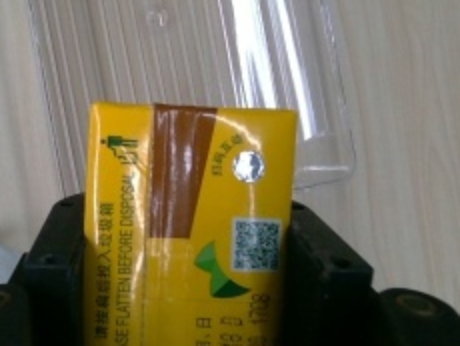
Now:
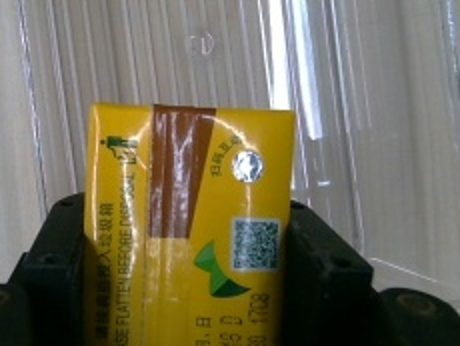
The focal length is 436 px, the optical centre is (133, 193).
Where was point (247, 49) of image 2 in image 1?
[194, 20]
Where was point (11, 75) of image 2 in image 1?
[12, 47]
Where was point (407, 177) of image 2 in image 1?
[321, 113]
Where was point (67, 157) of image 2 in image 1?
[59, 109]
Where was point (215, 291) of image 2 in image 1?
moved
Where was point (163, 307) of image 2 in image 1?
moved
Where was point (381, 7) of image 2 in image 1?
out of view
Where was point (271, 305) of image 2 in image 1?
on the gripper
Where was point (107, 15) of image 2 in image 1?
out of view
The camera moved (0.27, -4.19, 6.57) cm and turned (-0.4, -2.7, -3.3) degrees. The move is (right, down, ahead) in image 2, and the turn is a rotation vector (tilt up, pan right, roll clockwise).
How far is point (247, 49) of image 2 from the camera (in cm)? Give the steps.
Match in image 1: (194, 20)
Lens distortion: small
With the camera's turn undone = (194, 20) rotated by (0.4, 2.7, 3.3) degrees = (225, 19)
Disparity in y = 19 - 49 = -30 px
Pixels from centre = 19 - 193 = -174 px
Depth = (focal length * move down - pixels from centre * move ahead) / disparity = (436 * (-4.19) - (-174) * 6.57) / (-30) = (-1826.84 - (-1143.18)) / (-30) = -683.66 / (-30) = 22.8 cm
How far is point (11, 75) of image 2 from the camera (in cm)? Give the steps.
Match in image 1: (12, 47)
Lens distortion: small
With the camera's turn undone = (12, 47) rotated by (0.4, 2.7, 3.3) degrees = (42, 39)
Disparity in y = 39 - 75 = -36 px
Pixels from centre = 39 - 193 = -154 px
Depth = (focal length * move down - pixels from centre * move ahead) / disparity = (436 * (-4.19) - (-154) * 6.57) / (-36) = (-1826.84 - (-1011.78)) / (-36) = -815.06 / (-36) = 22.6 cm
